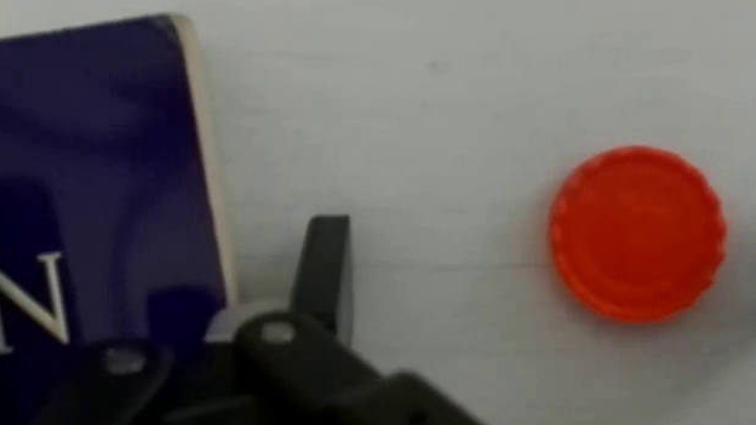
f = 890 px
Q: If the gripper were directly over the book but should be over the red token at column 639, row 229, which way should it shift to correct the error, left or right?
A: right
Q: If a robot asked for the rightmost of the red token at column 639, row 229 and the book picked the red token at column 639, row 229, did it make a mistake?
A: no
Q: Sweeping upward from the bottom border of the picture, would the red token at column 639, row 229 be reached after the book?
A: no
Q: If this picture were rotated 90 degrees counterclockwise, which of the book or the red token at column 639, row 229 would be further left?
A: the book
